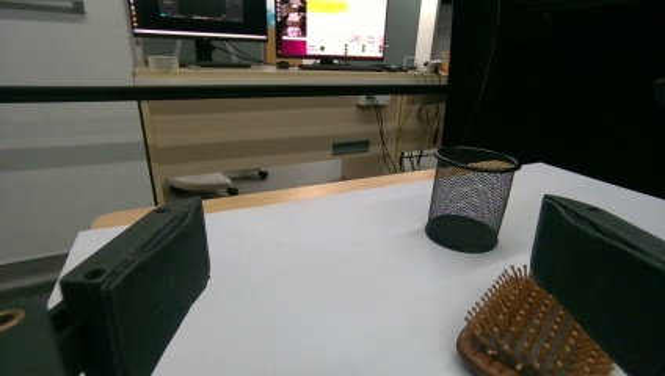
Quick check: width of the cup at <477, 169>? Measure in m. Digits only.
0.076

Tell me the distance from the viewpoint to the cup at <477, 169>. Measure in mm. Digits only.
336

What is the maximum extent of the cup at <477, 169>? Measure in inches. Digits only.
4.9

